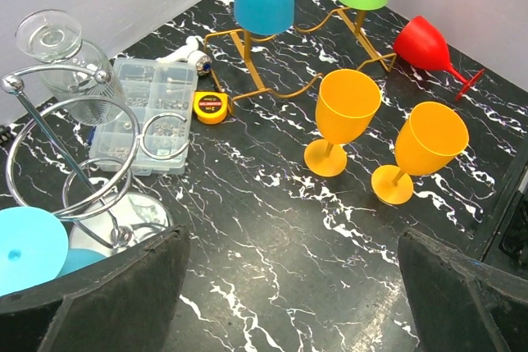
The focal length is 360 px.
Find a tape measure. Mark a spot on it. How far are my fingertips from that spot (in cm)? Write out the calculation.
Where the fingertips would meet: pixel (292, 234), depth ≈ 14.9 cm
Tape measure: pixel (211, 102), depth ≈ 60.7 cm
Ahead = object depth − fingertip depth = 60.7 − 14.9 = 45.8 cm
Right of the fingertips ≈ -14.6 cm
Down from the fingertips ≈ -17.2 cm
Total distance = √(ahead² + right² + down²) = √(45.8² + (-14.6)² + (-17.2)²) = 51.1 cm
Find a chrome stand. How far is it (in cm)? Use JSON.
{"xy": [136, 217], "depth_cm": 50.7}
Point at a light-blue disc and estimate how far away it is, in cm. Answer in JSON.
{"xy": [13, 246], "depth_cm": 25.7}
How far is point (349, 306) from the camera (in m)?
0.512
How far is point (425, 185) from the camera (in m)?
0.621
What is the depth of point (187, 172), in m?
0.567
